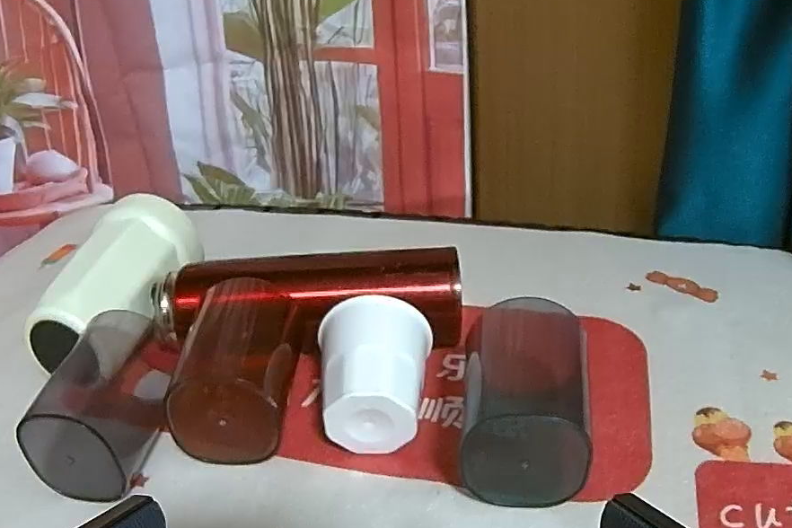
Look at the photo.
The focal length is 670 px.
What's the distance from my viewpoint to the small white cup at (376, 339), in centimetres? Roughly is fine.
35cm.
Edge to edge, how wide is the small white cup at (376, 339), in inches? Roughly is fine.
2in.
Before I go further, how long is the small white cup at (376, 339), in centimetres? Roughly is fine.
9cm.
